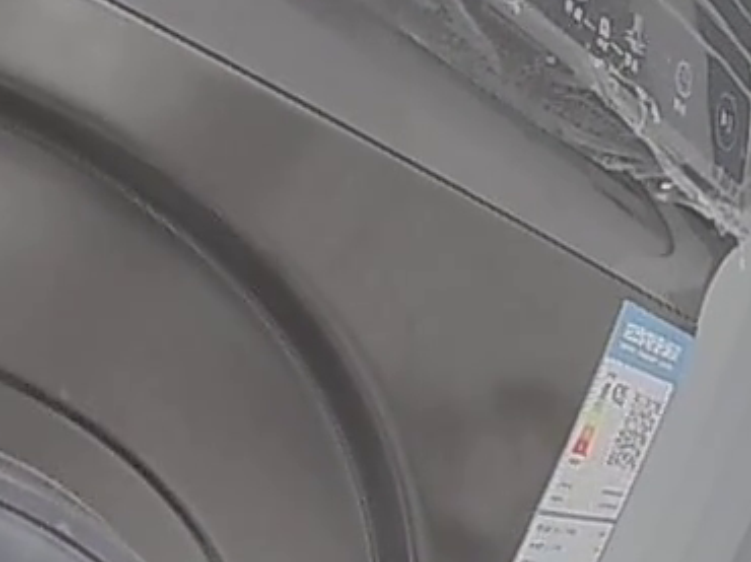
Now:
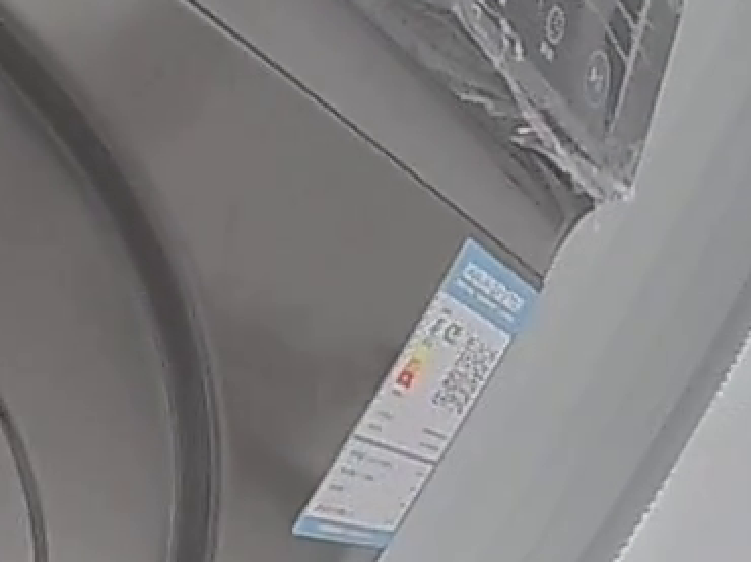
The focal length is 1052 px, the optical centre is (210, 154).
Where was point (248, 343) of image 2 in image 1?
[435, 443]
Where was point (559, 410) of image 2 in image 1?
[692, 421]
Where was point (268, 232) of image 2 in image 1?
[443, 334]
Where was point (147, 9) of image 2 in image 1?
[311, 145]
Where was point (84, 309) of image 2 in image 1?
[278, 439]
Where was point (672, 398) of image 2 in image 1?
out of view
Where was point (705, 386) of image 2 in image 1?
out of view
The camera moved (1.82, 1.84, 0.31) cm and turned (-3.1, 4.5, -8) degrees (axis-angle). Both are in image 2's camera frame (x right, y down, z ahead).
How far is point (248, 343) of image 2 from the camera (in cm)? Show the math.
In image 1: (435, 443)
Lens distortion: too large to triangulate
Depth ≈ 27.8 cm
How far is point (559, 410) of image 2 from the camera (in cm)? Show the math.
In image 1: (692, 421)
Lens distortion: too large to triangulate
Depth ≈ 169.1 cm
